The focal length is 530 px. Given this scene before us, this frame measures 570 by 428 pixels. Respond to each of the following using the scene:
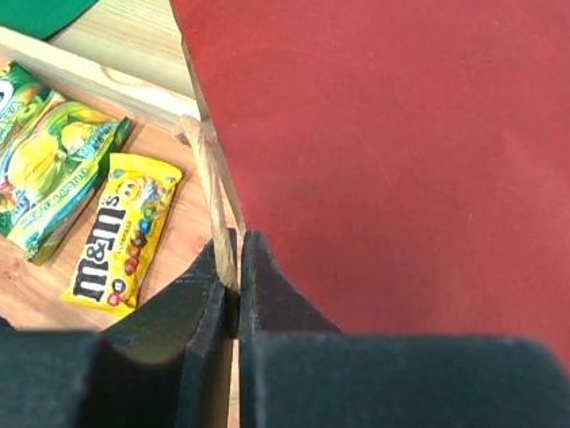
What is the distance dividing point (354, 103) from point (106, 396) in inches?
6.93

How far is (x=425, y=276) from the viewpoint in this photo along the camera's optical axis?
173 mm

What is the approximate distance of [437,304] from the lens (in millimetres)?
170

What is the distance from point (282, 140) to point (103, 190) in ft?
0.910

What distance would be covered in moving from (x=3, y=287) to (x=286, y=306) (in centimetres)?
40.7

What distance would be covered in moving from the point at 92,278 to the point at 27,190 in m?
0.095

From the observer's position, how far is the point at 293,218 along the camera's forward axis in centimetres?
17.8

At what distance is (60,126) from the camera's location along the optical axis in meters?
0.419

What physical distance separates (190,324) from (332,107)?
13.4 centimetres

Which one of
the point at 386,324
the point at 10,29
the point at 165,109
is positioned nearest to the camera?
the point at 386,324

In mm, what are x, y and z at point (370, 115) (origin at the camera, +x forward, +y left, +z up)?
(197, -32, 37)

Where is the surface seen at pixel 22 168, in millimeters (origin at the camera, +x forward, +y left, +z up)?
(411, 211, 36)

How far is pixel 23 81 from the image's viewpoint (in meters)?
0.441

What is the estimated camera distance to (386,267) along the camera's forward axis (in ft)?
0.567

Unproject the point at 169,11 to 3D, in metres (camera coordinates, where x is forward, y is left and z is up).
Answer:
(0.460, 0.104, 0.183)

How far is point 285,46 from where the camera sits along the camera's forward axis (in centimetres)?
21.4

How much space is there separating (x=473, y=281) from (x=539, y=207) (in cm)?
3.7

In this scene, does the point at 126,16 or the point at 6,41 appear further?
the point at 126,16

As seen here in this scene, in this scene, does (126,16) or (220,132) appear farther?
(126,16)

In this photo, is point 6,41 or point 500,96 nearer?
point 500,96

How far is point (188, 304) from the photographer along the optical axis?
0.298ft

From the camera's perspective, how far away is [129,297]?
385mm

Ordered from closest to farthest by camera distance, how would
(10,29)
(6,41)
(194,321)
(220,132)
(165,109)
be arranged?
(194,321) < (220,132) < (165,109) < (6,41) < (10,29)
